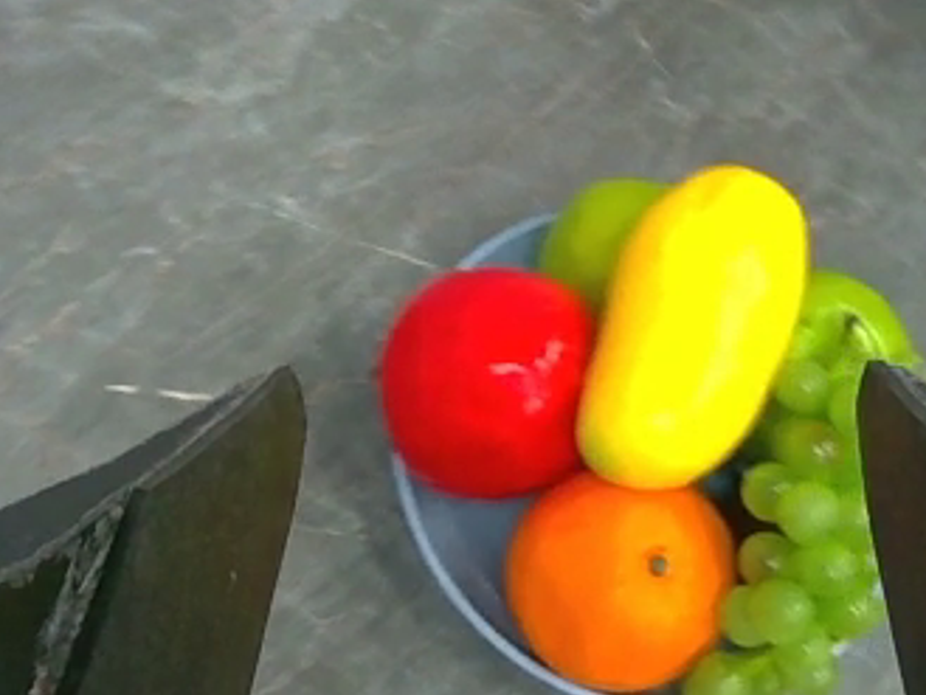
To get to the light-blue plate seen at (x=426, y=527), what vertical direction in the photo does the red apple need to move in? down
Is the red apple under 1.2 in wide? Write 1 for yes and 0 for no. 0
